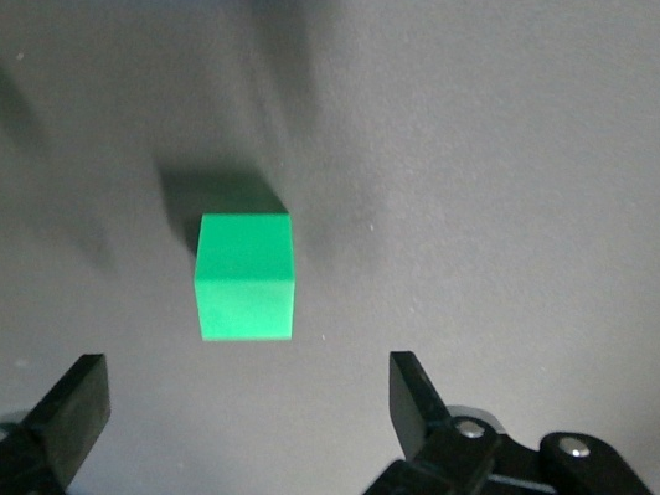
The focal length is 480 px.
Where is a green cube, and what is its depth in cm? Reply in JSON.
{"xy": [245, 277], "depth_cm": 16.3}
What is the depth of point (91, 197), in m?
0.182
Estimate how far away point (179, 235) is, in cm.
19.6
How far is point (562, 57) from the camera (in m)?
0.152
